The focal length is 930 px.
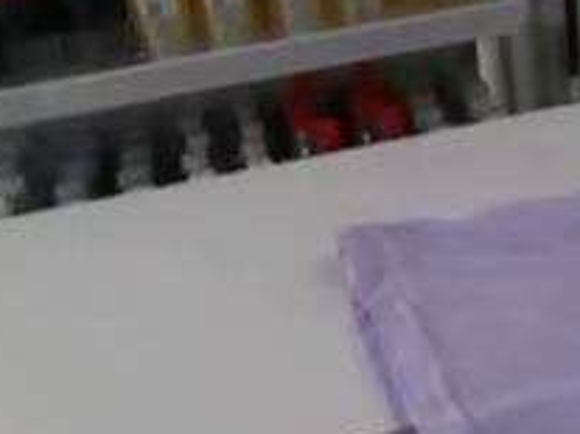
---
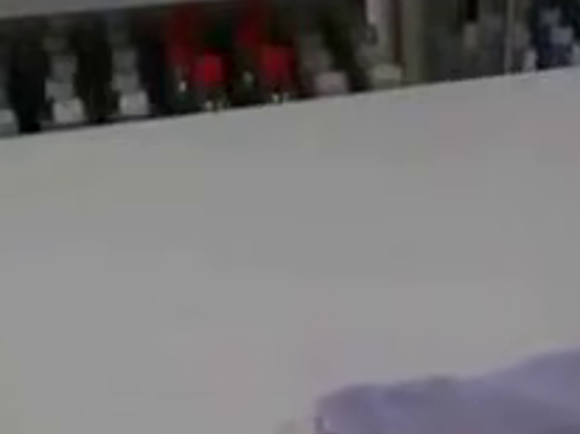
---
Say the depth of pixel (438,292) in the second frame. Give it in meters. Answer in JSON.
{"result_m": 0.369}
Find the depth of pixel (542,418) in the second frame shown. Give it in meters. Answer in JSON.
{"result_m": 0.303}
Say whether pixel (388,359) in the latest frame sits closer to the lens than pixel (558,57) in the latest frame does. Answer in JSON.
{"result": true}
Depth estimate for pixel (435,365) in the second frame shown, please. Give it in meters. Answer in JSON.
{"result_m": 0.333}
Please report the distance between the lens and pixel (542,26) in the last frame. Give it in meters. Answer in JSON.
{"result_m": 1.227}
